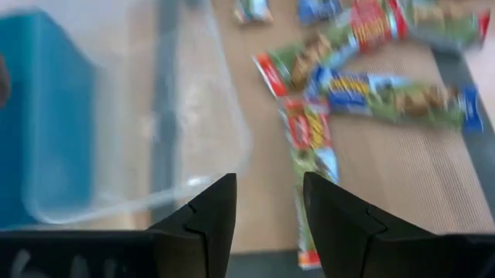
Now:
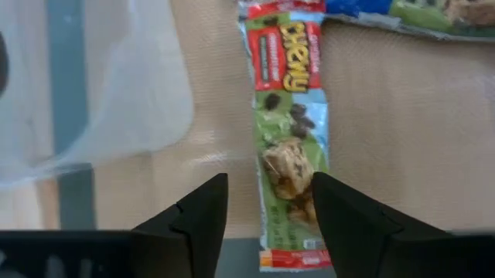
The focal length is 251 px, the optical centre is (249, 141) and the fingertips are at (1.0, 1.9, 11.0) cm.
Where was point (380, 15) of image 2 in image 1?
[361, 108]
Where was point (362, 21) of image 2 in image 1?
[351, 112]
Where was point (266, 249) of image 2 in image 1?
[305, 251]
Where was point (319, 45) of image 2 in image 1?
[328, 125]
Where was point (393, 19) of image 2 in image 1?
[368, 111]
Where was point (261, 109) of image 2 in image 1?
[296, 157]
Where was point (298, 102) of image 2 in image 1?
[318, 154]
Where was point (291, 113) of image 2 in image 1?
[315, 162]
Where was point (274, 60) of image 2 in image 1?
[303, 131]
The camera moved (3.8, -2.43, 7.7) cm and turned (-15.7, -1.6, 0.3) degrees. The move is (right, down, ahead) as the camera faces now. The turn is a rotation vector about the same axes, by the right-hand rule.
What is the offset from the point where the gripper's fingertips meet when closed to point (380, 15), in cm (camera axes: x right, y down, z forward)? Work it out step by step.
Match in image 1: (361, 108)
Lens distortion: small, but the point shifts too little to triangulate reliably
Depth by eye ≈ 11.9 cm
Right of the camera ≈ 6.3 cm
Down from the camera ≈ -6.1 cm
From the fingertips = (right, down, depth) - fingertips = (6.3, -6.1, 11.9) - (1.0, 1.9, 11.0) = (5.3, -8.0, 0.9) cm
Would the fingertips close on that exact spot? no
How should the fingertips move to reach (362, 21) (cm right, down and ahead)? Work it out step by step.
Match in image 1: (351, 112)
Lens distortion: small, but the point shifts too little to triangulate reliably
Depth by eye ≈ 12.3 cm
Right of the camera = (x - centre x) * depth / focal length = (362 - 249) * 12.3 / 251 = 5.5 cm
Down from the camera = (y - centre y) * depth / focal length = (21 - 141) * 12.3 / 251 = -5.9 cm
From the fingertips = (right, down, depth) - fingertips = (5.5, -5.9, 12.3) - (1.0, 1.9, 11.0) = (4.5, -7.8, 1.3) cm
Would the fingertips close on that exact spot? no
